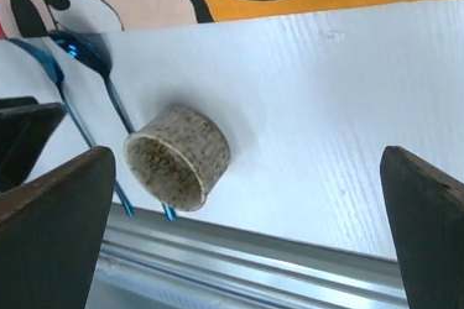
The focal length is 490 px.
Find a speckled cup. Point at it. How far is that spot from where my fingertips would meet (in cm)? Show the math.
Where the fingertips would meet: pixel (246, 152), depth ≈ 14.9 cm
Speckled cup: pixel (177, 178), depth ≈ 37.6 cm
Ahead = object depth - fingertip depth = 37.6 - 14.9 = 22.7 cm
Right of the fingertips ≈ -5.9 cm
Down from the fingertips ≈ 5.1 cm
Total distance = √(ahead² + right² + down²) = √(22.7² + (-5.9)² + 5.1²) = 24.0 cm
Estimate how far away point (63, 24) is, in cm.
36.8
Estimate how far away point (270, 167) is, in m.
0.344
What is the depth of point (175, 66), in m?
0.334
